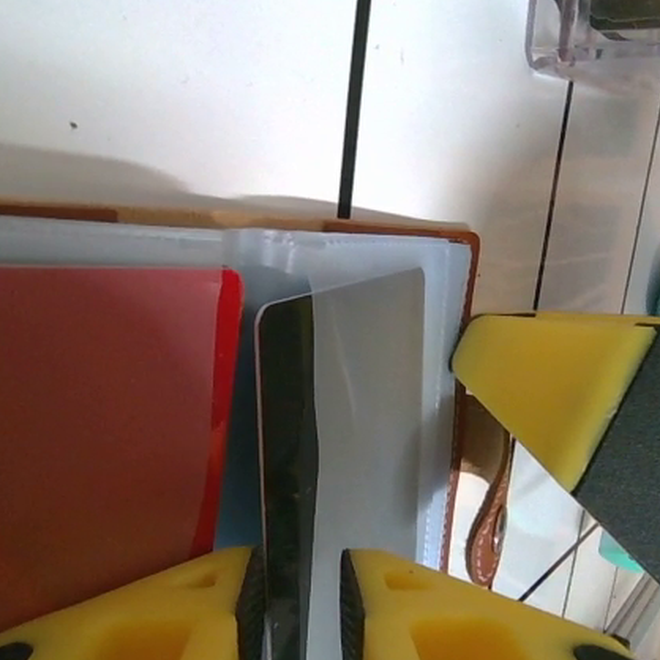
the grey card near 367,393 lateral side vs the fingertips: Right
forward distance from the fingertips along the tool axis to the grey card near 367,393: 4.0 centimetres
